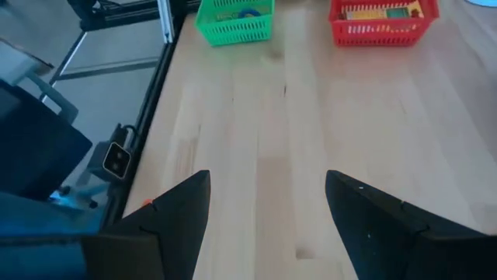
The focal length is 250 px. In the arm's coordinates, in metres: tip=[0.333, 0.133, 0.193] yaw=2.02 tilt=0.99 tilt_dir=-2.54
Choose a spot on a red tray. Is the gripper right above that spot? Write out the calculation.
Red tray: pixel (392, 31)
Where the gripper would land: (298, 261)
Offset right in the picture ≈ 0.184 m
Offset up in the picture ≈ 0.320 m
Picture right, in the arm's axes = (cos(yaw), sin(yaw)) = (cos(2.02), sin(2.02)) = (-0.434, 0.901)
Picture up, in the arm's axes = (-sin(yaw), cos(yaw)) = (-0.901, -0.434)
Move = offset right * picture right + offset up * picture up = 0.184 * (-0.434, 0.901) + 0.320 * (-0.901, -0.434) = (-0.368, 0.027) m
New position = tip + move = (0.333, 0.133) + (-0.368, 0.027) = (-0.035, 0.160) m
Length of the move = sqrt((-0.368)^2 + 0.027^2) = 0.369 m
Lined up (within 0.02 m)? 0.369 >= 0.02, so no
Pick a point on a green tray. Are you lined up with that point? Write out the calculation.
Green tray: pixel (247, 29)
Where the gripper would land: (298, 261)
Offset right in the picture ≈ -0.052 m
Offset up in the picture ≈ 0.395 m
Picture right, in the arm's axes = (cos(yaw), sin(yaw)) = (cos(2.02), sin(2.02)) = (-0.434, 0.901)
Picture up, in the arm's axes = (-sin(yaw), cos(yaw)) = (-0.901, -0.434)
Move = offset right * picture right + offset up * picture up = -0.052 * (-0.434, 0.901) + 0.395 * (-0.901, -0.434) = (-0.333, -0.218) m
New position = tip + move = (0.333, 0.133) + (-0.333, -0.218) = (0.000, -0.085) m
Length of the move = sqrt((-0.333)^2 + (-0.218)^2) = 0.398 m
Lined up (within 0.02 m)? 0.398 >= 0.02, so no
